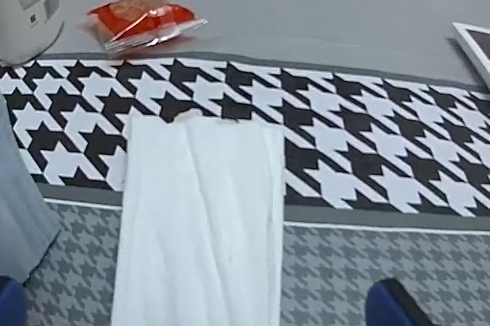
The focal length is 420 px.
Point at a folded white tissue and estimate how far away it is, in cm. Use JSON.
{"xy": [201, 229], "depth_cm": 16.5}
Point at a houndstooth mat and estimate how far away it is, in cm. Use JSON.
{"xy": [431, 297], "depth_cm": 15.3}
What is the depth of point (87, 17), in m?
0.34
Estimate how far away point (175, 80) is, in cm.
26.5
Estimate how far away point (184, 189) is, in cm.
18.0
